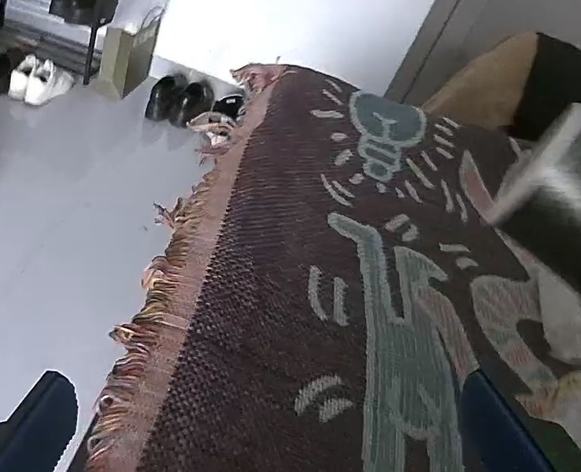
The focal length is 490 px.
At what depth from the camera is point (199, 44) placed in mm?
1713

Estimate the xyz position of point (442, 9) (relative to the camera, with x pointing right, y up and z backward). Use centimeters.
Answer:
(52.7, 77.4, -147.9)

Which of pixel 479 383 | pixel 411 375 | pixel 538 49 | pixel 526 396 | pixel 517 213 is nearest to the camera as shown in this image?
pixel 479 383

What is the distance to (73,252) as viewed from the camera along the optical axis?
1130mm

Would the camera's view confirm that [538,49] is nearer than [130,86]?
Yes

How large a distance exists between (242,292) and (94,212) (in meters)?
1.11

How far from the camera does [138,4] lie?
144.5cm

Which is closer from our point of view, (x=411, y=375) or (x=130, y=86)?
(x=411, y=375)

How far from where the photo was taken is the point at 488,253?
0.40 meters

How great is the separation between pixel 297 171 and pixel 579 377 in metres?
0.24

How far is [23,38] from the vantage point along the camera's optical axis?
1661 mm

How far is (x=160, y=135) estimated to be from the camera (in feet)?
5.15

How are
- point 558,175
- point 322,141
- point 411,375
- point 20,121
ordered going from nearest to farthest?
1. point 558,175
2. point 411,375
3. point 322,141
4. point 20,121

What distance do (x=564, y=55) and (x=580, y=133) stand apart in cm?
49.2

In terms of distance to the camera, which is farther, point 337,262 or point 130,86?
point 130,86

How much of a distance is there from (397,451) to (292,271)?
123 millimetres

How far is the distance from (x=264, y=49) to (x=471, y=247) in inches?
58.61

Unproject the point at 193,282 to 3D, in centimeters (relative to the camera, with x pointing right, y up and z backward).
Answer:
(-5.0, -2.4, -24.5)

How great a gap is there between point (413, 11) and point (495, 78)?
1.11 m

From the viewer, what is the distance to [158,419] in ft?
0.61

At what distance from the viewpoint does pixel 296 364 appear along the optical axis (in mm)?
248

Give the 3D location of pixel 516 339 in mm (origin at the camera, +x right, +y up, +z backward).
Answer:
(172, -78, -333)

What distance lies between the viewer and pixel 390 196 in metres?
0.40
